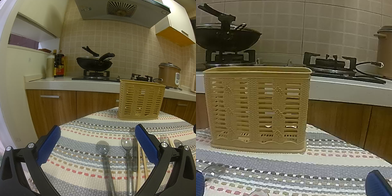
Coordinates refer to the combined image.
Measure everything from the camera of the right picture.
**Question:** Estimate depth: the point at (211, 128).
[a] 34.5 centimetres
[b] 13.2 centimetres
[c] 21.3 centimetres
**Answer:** [a]

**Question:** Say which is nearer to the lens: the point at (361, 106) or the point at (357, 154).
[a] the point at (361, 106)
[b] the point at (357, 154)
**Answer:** [b]

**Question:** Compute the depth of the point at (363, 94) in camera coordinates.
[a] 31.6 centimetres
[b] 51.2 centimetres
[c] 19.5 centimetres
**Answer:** [b]

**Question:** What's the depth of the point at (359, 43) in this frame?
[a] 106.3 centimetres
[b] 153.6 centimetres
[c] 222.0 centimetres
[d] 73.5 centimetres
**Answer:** [a]

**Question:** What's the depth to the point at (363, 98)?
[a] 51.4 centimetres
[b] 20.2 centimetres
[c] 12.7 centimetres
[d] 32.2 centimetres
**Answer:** [a]

